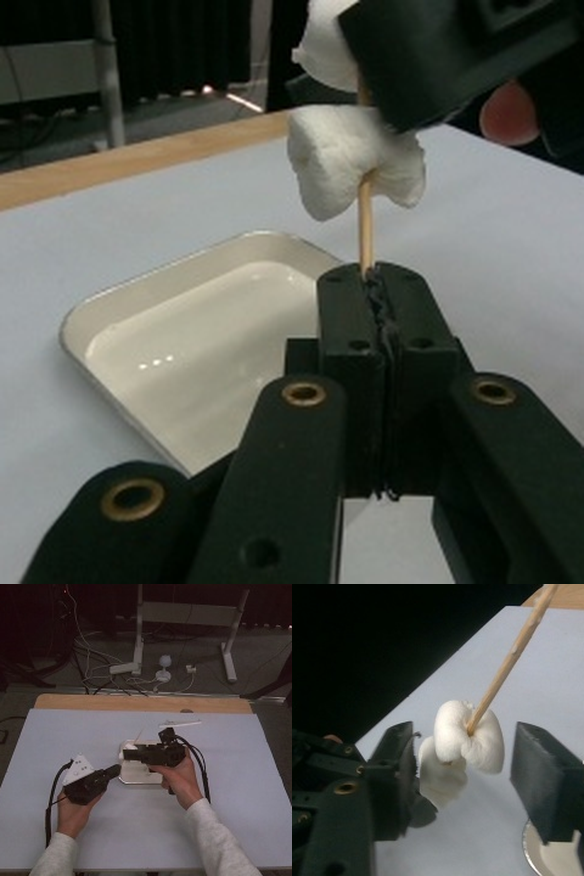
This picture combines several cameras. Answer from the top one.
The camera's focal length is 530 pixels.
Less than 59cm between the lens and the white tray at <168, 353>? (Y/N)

Y.

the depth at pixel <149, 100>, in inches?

90in.

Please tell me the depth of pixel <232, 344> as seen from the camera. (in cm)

27cm.

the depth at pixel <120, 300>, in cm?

27cm.

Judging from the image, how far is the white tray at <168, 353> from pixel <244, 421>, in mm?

55mm.

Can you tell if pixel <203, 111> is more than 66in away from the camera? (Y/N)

Y.

